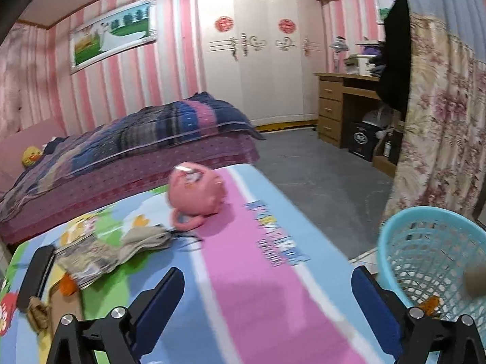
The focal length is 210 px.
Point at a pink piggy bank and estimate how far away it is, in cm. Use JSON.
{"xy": [197, 195], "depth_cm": 28.0}
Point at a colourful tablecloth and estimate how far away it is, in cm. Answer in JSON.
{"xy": [267, 318], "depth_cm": 18.2}
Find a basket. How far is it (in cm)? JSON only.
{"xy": [413, 216], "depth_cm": 27.2}
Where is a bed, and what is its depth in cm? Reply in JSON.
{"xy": [130, 148], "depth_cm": 83.1}
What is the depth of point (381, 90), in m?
1.079
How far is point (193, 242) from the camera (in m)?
0.269
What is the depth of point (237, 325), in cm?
17.7
